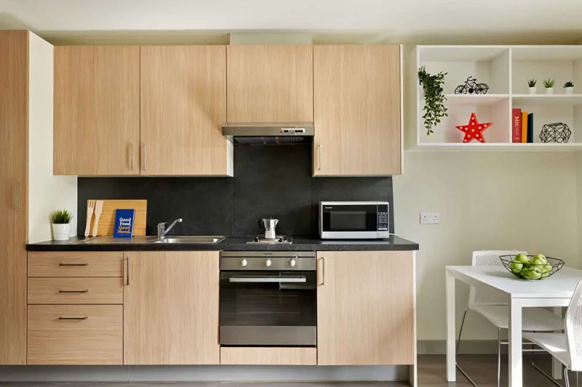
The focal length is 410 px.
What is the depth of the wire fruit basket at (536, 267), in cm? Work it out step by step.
Edges: (499, 259), (564, 263)
Physical span: about 37.8 cm
Span in pixels = sqrt((564 - 499)^2 + (263 - 259)^2) = 65 px
Distance from the camera = focal length * physical span / span in pixels = 410 * 37.8 / 65 = 238.4 cm
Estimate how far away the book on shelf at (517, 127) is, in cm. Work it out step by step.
Edges: (516, 108), (516, 143)
Physical span: about 25.8 cm
Span in pixels = 143 - 108 = 35 px
Distance from the camera = focal length * physical span / span in pixels = 410 * 25.8 / 35 = 302.2 cm
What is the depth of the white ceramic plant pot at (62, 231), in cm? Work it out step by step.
Edges: (52, 230), (70, 230)
Physical span: about 12.5 cm
Span in pixels = 70 - 52 = 18 px
Distance from the camera = focal length * physical span / span in pixels = 410 * 12.5 / 18 = 284.7 cm
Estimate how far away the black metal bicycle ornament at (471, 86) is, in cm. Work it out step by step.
Edges: (455, 88), (489, 88)
Physical span: about 26.4 cm
Span in pixels = 489 - 455 = 34 px
Distance from the camera = focal length * physical span / span in pixels = 410 * 26.4 / 34 = 318.4 cm
